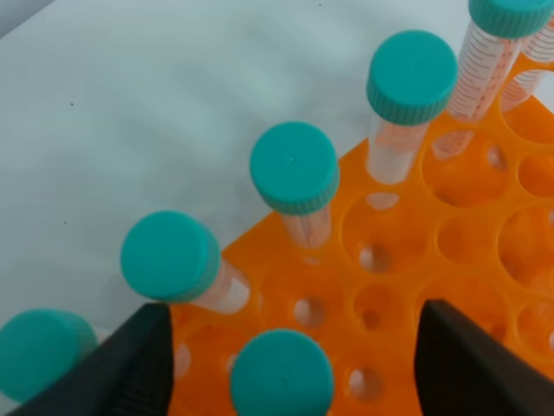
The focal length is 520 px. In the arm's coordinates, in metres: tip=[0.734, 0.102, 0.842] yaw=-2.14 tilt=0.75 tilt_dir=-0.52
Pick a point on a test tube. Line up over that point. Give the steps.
Test tube: pixel (281, 375)
Going straight down, the gripper lands at: (296, 339)
Offset right in the picture: about -0.003 m
Offset up in the picture: about -0.009 m
Picture right, in the arm's axes = (cos(yaw), sin(yaw)) = (cos(-2.14), sin(-2.14)) = (-0.539, -0.842)
Picture up, in the arm's axes = (-sin(yaw), cos(yaw)) = (0.842, -0.539)
Move = offset right * picture right + offset up * picture up = -0.003 * (-0.539, -0.842) + (-0.009) * (0.842, -0.539) = (-0.006, 0.007) m
Target = tip + move = (0.734, 0.102) + (-0.006, 0.007) = (0.728, 0.109) m
Distance to move = sqrt((-0.006)^2 + 0.007^2) = 0.009 m
Lined up already (within 0.02 m)? 0.009 < 0.02, so yes
